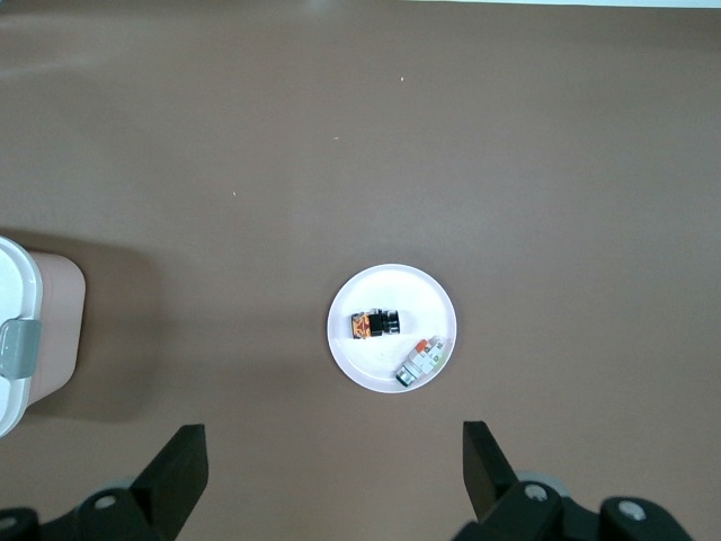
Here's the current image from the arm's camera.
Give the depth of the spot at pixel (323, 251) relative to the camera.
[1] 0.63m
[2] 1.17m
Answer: 1
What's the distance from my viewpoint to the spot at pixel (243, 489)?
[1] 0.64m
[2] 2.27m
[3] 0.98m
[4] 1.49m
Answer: 1
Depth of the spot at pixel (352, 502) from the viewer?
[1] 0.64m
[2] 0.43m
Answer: 1
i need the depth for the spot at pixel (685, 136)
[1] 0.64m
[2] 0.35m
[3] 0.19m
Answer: 1
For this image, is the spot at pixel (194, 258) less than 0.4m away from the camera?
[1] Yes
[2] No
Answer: 2
